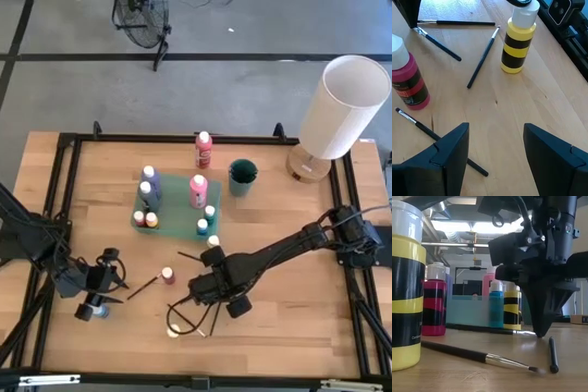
Question: my fingertips and the pink bottle @ (402,73), less than 2 in apart? (yes/no)
Answer: no

